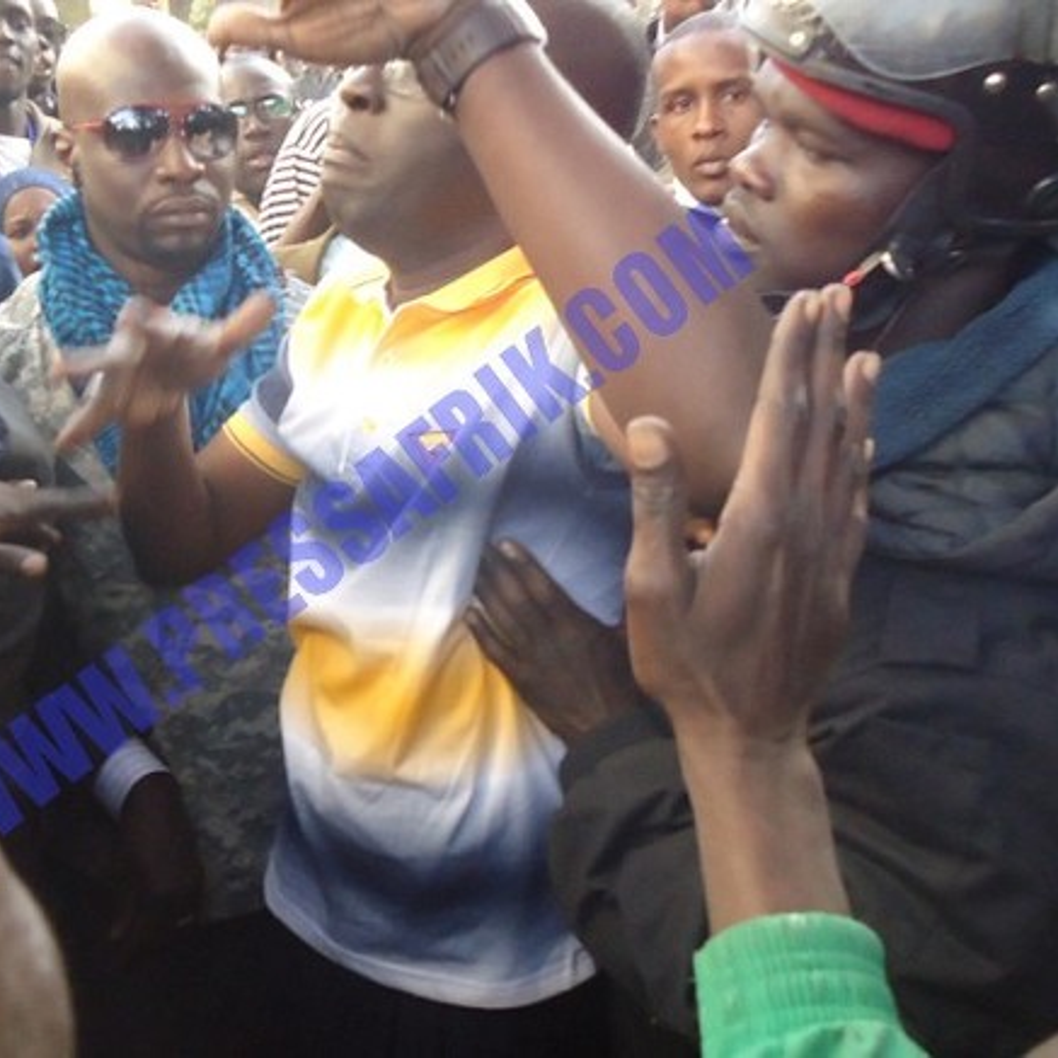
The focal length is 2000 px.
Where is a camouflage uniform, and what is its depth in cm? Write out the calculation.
Pixel: (122, 613)
Opposite edges: (15, 294), (262, 904)
Apparent span = √((262 - 15)² + (904 - 294)²) = 658 px
Actual span ≈ 49.2 cm
Distance from the camera = focal length × actual span / apparent span = 2000 × 49.2 / 658 = 149.5 cm
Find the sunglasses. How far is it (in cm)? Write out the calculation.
Pixel: (161, 122)
Opposite edges: (69, 127), (236, 129)
Apparent span = √((236 - 69)² + (129 - 127)²) = 167 px
Actual span ≈ 14.5 cm
Distance from the camera = focal length × actual span / apparent span = 2000 × 14.5 / 167 = 173.7 cm
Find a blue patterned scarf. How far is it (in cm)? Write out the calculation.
Pixel: (202, 296)
Opposite edges: (42, 265), (277, 347)
Apparent span = √((277 - 42)² + (347 - 265)²) = 249 px
Actual span ≈ 20.9 cm
Distance from the camera = focal length × actual span / apparent span = 2000 × 20.9 / 249 = 167.9 cm
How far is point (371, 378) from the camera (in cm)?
134.9
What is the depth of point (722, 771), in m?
0.982
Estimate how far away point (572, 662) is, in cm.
122.1
